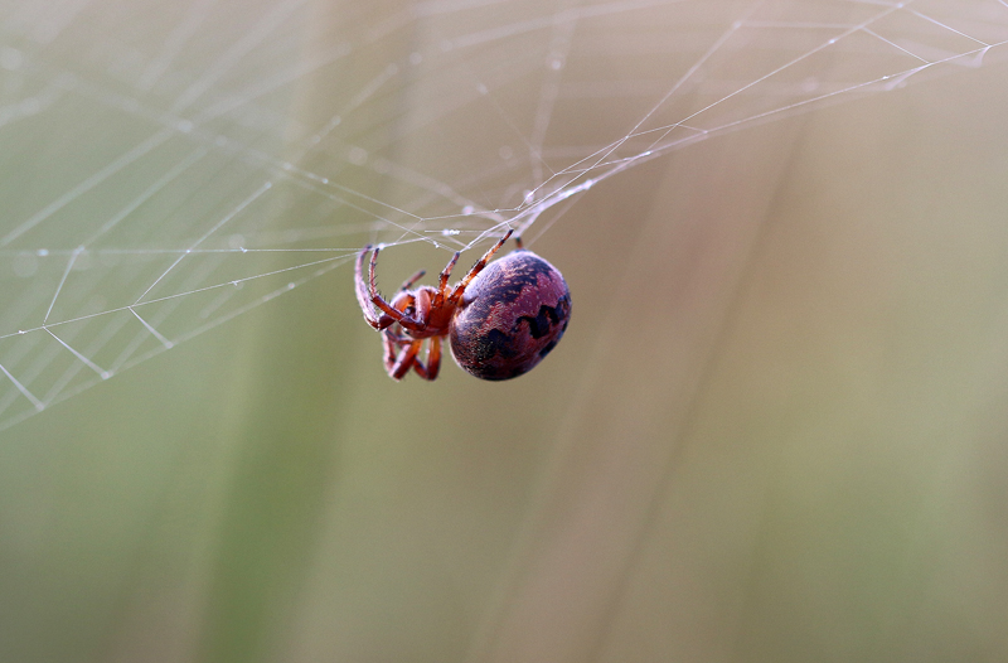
How far does the surface at <788, 218> lie from the point of view of this shot, in m? Format: JSON
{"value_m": 0.056}
Give the depth of the spider relative to the camera. I need it in m. Format: JSON
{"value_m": 0.040}
Could you estimate how far the surface at <386, 14> is from the camera, in m? Format: JSON
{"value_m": 0.042}
what is distance of the surface at <106, 550> to the camera
I need it in m. Format: JSON
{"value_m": 0.058}
I want to know how far the surface at <799, 291> is from the camera. I need it in m. Format: JSON
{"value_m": 0.059}
